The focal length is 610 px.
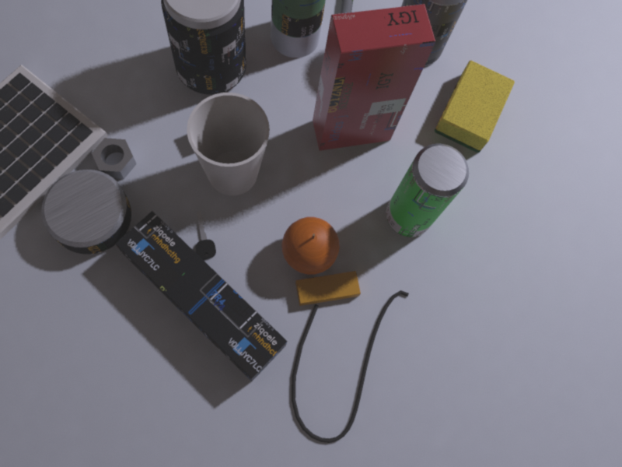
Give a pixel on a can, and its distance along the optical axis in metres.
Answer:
[427,189], 0.559 metres

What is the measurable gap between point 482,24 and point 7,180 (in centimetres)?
59.3

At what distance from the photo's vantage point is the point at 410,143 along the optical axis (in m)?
0.72

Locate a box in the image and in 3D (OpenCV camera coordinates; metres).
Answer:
[369,74], at (0.054, -0.147, 0.564)

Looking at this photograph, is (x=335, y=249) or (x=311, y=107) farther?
(x=311, y=107)

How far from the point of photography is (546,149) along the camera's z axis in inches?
28.78

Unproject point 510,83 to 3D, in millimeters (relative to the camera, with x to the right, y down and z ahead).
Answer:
(234, -176, 717)

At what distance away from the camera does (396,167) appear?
70.8 centimetres

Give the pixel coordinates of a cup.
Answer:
(229,140)

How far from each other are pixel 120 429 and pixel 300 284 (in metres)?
0.23

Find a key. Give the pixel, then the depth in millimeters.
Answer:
(204, 242), 658 millimeters

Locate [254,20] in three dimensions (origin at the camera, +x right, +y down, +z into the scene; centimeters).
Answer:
(-6.9, -26.1, 75.2)

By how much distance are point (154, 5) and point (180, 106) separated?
5.62 inches

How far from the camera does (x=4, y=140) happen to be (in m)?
0.66

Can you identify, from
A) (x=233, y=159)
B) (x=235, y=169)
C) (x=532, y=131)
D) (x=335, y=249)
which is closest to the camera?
(x=235, y=169)

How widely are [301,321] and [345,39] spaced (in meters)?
0.29

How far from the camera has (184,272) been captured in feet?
2.00

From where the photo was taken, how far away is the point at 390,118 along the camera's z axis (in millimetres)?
661

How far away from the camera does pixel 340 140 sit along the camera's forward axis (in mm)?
689

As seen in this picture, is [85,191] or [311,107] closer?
[85,191]

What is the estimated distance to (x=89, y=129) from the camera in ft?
2.21
